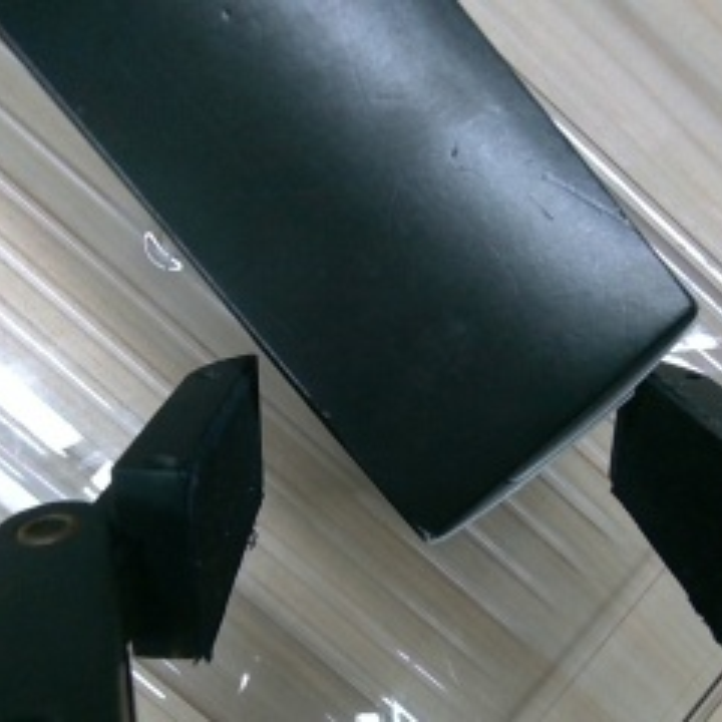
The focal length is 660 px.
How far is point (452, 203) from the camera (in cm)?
9.3
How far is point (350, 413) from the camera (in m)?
0.092
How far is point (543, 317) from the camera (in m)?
0.093
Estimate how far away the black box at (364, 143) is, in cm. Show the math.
Real size ≈ 5.2 cm
Endpoints: (205, 277), (487, 42)
Size in the image = √((487 - 205)² + (277 - 42)²) = 367 px
Depth = focal length × real size / size in the image = 660 × 5.2 / 367 = 9.4 cm
